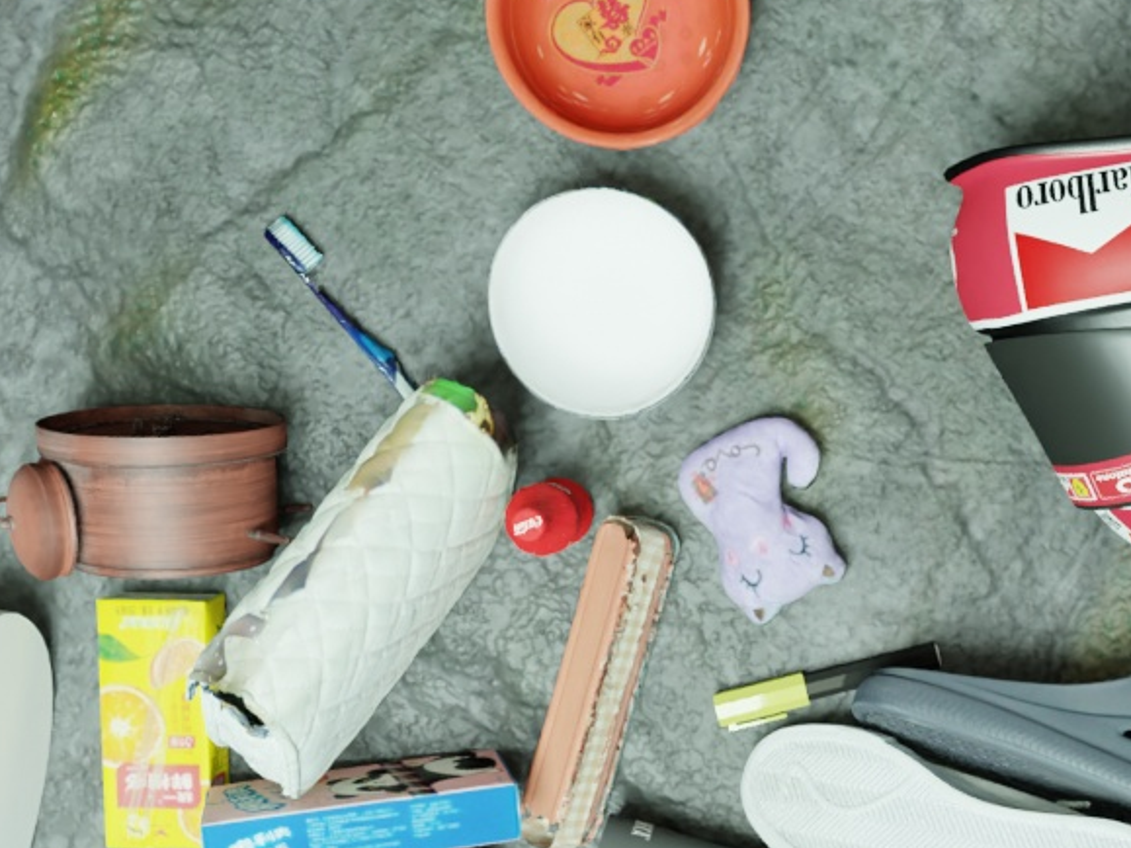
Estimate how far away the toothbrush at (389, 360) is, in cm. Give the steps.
Edge pixels: (265, 227), (509, 455)
Real size across the view ≈ 17.5 cm
Apparent size = √((509 − 265)² + (455 − 227)²) = 334 px
Focal length ≈ 1790 px
Depth = focal length × real size ÷ apparent size = 1790 × 17.5 ÷ 334 = 93.8 cm
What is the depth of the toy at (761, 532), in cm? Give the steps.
Edge pixels: (730, 429), (806, 594)
Real size across the view ≈ 9.6 cm
Apparent size = √((806 − 730)² + (594 − 429)²) = 182 px
Depth = focal length × real size ÷ apparent size = 1790 × 9.6 ÷ 182 = 94.4 cm
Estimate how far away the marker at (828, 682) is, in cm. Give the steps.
Edge pixels: (715, 715), (942, 658)
Real size across the view ≈ 12.6 cm
Apparent size = √((942 − 715)² + (715 − 658)²) = 234 px
Depth = focal length × real size ÷ apparent size = 1790 × 12.6 ÷ 234 = 96.4 cm
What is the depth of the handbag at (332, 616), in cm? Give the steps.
Edge pixels: (483, 396), (215, 743)
Real size across the view ≈ 21.3 cm
Apparent size = √((483 − 215)² + (743 − 396)²) = 438 px
Depth = focal length × real size ÷ apparent size = 1790 × 21.3 ÷ 438 = 87.0 cm
